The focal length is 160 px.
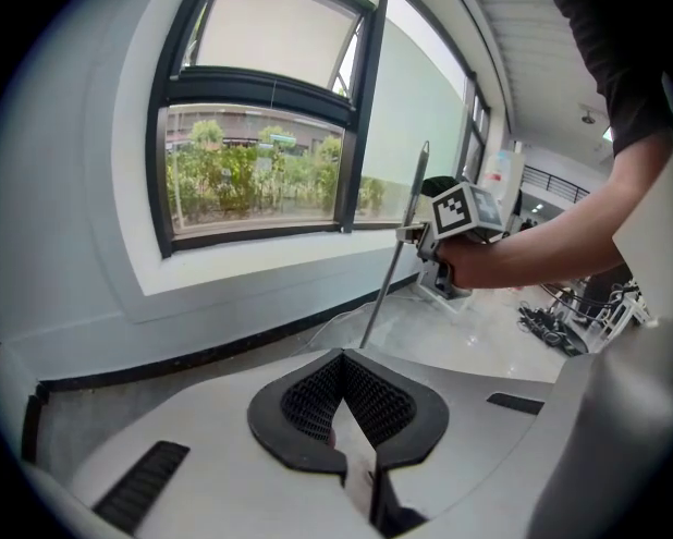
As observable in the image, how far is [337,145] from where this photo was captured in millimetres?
788

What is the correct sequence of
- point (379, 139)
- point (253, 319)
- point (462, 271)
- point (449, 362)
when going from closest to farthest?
point (462, 271) < point (253, 319) < point (449, 362) < point (379, 139)

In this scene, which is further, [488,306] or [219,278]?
[488,306]

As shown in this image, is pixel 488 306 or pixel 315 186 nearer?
pixel 315 186

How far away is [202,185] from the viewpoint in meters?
0.549

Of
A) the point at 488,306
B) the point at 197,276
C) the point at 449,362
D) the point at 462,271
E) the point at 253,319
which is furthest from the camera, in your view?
the point at 488,306

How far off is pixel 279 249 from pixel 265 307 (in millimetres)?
239

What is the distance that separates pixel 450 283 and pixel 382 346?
2.065 ft

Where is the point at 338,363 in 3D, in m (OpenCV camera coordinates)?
(0.001, 0.059, 0.096)

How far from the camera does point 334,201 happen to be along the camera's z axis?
0.948 m

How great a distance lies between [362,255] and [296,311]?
39.3cm

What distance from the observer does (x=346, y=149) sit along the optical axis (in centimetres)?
77.4

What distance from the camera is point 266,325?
2.049 ft

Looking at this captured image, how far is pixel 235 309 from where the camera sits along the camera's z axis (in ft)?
1.682

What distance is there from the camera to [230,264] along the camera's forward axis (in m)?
0.518

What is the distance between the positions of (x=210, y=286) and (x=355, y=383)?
51.9 cm

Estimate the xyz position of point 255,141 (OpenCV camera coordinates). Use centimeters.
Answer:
(-36.1, -57.2, 58.0)

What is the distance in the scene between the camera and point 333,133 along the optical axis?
2.436ft

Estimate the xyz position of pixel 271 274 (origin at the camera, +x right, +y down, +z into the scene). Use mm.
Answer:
(-220, 18, 538)

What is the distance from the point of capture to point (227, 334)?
0.532m

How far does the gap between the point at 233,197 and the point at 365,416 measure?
862 millimetres

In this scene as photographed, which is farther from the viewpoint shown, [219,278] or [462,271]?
[219,278]

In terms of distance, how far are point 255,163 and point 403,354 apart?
1.130 m
